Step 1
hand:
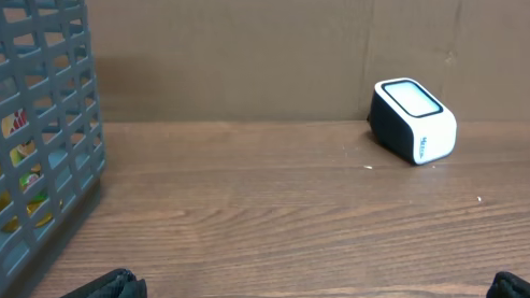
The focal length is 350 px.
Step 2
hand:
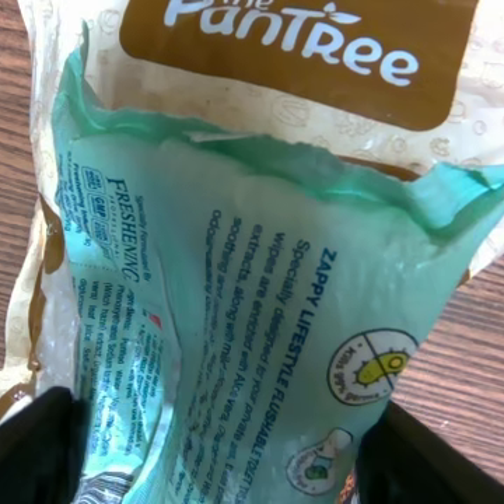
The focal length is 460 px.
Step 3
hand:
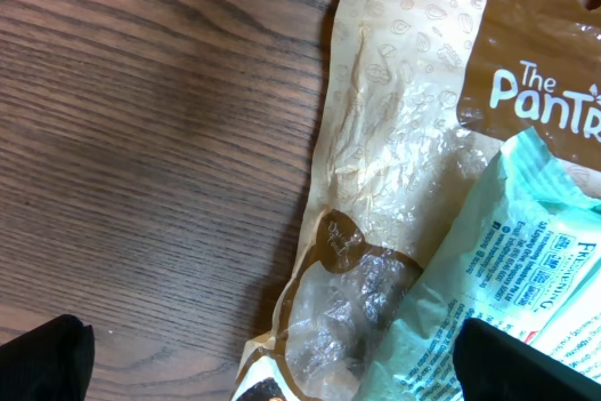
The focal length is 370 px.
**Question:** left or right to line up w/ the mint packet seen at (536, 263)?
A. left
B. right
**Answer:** B

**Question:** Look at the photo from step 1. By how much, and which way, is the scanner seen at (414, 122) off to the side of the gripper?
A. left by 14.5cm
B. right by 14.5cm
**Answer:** B

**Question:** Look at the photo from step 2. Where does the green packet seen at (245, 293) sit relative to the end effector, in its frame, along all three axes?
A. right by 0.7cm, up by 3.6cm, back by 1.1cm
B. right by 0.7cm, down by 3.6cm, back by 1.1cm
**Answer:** A

